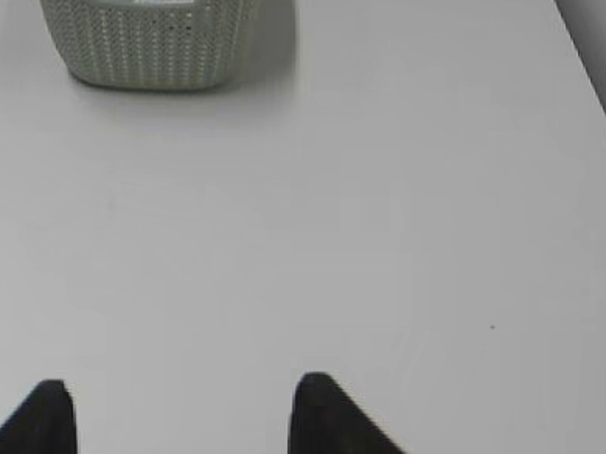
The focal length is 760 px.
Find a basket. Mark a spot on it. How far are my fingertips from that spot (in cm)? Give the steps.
Where the fingertips would meet: pixel (187, 437), depth ~ 12.1 cm
Basket: pixel (154, 42), depth ~ 48.3 cm
Ahead = object depth - fingertip depth = 48.3 - 12.1 = 36.2 cm
Right of the fingertips ~ -2.4 cm
Down from the fingertips ~ -17.4 cm
Distance = sqrt(ahead**2 + right**2 + down**2) = sqrt(36.2**2 + (-2.4)**2 + (-17.4)**2) = 40.2 cm
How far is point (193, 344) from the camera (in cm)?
40.3
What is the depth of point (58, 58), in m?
0.544
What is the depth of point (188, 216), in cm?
45.7
